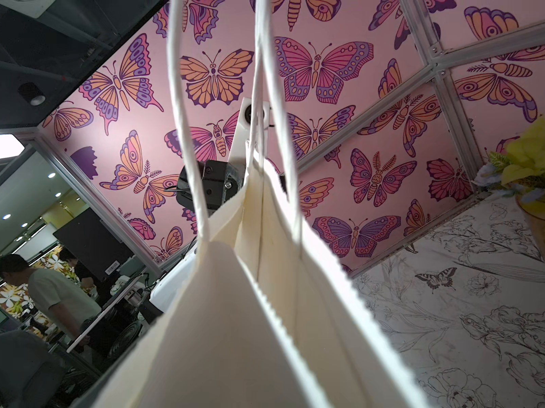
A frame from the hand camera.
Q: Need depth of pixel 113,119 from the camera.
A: 62.1 cm
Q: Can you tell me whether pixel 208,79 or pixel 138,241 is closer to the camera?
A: pixel 208,79
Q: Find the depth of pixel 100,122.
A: 61.7 cm
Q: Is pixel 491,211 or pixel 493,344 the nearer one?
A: pixel 493,344
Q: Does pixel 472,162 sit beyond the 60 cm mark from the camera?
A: yep
